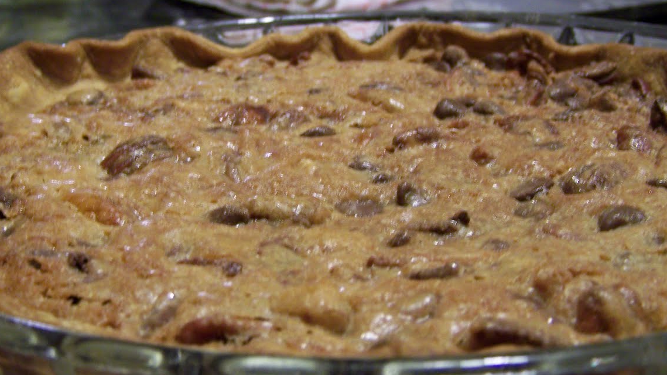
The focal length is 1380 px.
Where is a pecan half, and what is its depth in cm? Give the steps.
Pixel: (136, 154)
Edges: (101, 167), (168, 143)
Size in the image = sqrt((168 - 101)^2 + (167 - 143)^2) = 71 px
True size ≈ 2.1 cm
Depth = focal length * true size / size in the image = 1380 * 2.1 / 71 = 40.8 cm
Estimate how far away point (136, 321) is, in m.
0.340
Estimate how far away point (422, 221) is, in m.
0.372
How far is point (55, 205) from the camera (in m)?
0.380
